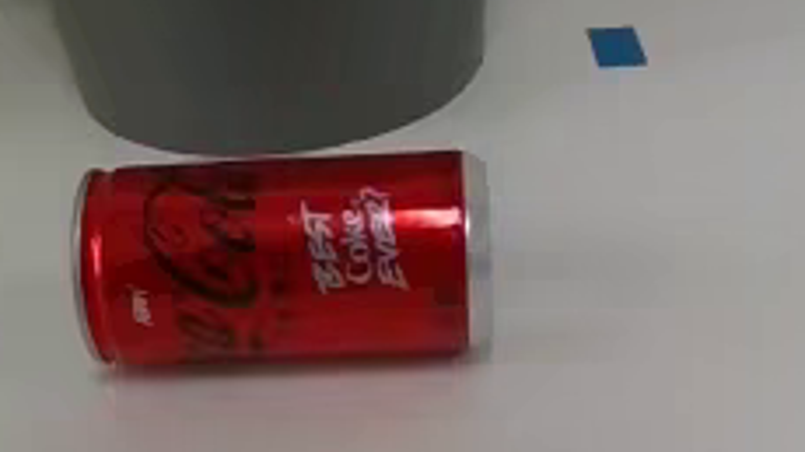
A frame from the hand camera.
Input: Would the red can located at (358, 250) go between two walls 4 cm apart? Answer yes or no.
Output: No
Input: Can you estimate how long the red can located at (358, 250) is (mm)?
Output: 104 mm
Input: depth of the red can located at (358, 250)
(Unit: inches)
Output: 13.4 in
